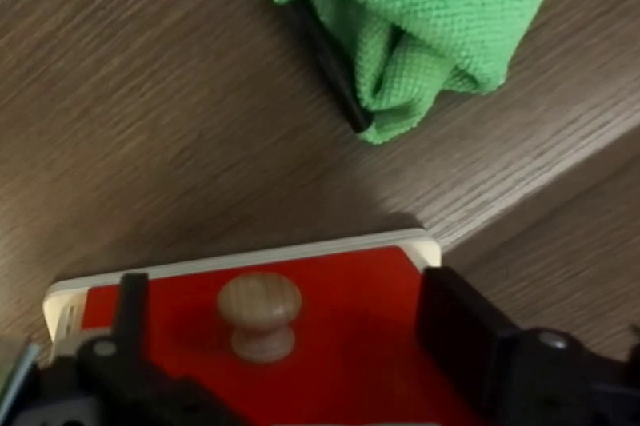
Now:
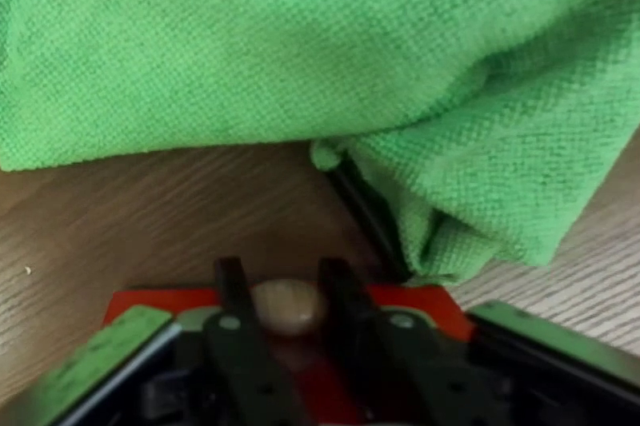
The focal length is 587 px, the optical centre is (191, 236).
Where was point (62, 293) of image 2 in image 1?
out of view
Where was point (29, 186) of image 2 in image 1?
out of view
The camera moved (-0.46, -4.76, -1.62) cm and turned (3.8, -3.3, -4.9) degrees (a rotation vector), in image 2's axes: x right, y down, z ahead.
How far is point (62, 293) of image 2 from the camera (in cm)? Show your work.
In image 1: out of view, so can't triangulate
Estimated depth ≈ 22.2 cm
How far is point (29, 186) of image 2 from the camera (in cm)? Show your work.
In image 1: out of view, so can't triangulate
Estimated depth ≈ 20.6 cm
